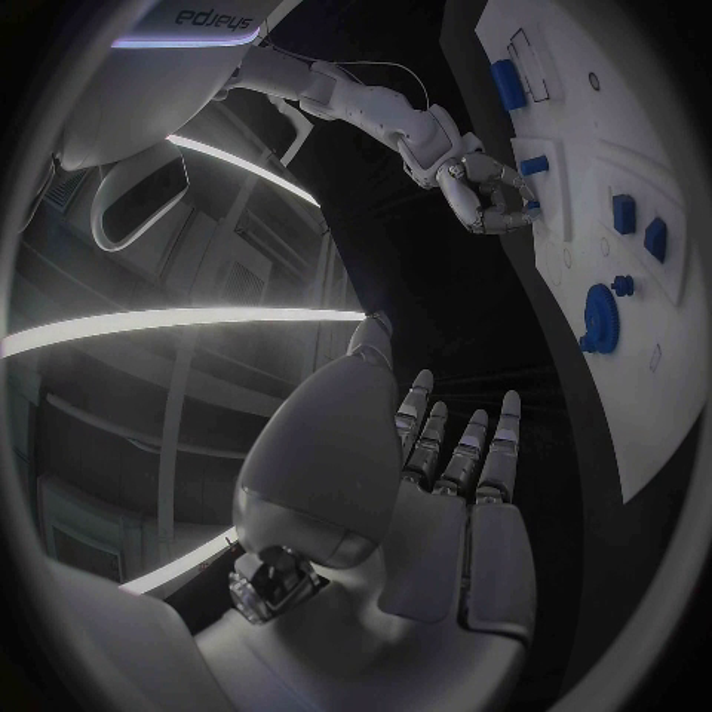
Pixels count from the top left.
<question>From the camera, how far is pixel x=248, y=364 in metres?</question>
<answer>Depth: 2.11 m.</answer>
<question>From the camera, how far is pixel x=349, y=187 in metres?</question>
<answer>Depth: 1.32 m.</answer>
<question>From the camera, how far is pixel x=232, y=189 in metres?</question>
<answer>Depth: 2.15 m.</answer>
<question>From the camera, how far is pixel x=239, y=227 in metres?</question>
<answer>Depth: 2.28 m.</answer>
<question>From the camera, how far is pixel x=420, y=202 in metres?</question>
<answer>Depth: 1.09 m.</answer>
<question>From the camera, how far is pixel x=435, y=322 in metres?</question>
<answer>Depth: 1.37 m.</answer>
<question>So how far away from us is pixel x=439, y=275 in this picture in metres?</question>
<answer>Estimated at 1.21 m.</answer>
